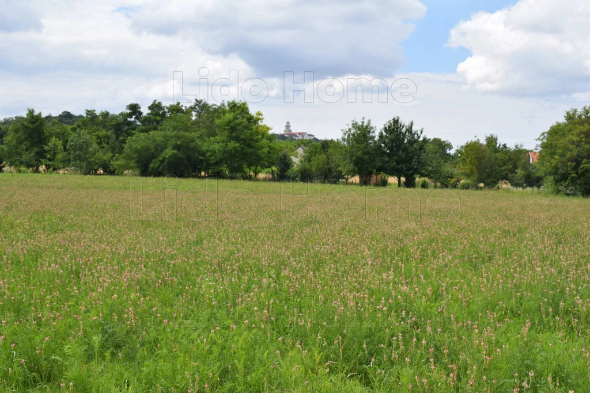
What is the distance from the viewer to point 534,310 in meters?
4.96

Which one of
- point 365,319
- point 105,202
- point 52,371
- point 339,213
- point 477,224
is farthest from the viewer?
point 105,202

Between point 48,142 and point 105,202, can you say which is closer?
point 105,202

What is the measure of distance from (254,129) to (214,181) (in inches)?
980

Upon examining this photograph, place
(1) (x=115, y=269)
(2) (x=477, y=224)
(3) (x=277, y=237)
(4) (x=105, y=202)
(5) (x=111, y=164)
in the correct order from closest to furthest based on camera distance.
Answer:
(1) (x=115, y=269), (3) (x=277, y=237), (2) (x=477, y=224), (4) (x=105, y=202), (5) (x=111, y=164)

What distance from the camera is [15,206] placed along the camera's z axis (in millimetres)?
13969

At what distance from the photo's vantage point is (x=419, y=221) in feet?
39.4

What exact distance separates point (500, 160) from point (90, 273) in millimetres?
66684

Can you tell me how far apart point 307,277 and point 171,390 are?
299cm

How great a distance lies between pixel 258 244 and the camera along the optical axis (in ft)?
26.6

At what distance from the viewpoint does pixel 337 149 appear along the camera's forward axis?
66.0 m

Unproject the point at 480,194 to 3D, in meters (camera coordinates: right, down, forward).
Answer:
(14.41, -0.18, 28.64)

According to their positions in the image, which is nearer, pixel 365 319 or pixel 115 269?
pixel 365 319

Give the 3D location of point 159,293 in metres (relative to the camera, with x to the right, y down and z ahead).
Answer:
(-2.00, 1.44, 5.45)

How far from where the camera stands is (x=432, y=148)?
76875 millimetres

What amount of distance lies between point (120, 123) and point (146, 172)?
25188 millimetres

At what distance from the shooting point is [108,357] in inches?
147

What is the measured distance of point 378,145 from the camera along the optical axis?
4997cm

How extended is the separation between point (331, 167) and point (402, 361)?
57.8 m

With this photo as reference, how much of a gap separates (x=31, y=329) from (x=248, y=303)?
2.51 meters

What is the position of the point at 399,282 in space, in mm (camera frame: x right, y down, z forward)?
(1652, 1356, 5816)

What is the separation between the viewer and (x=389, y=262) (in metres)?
6.95

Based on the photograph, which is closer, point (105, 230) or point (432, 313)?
point (432, 313)
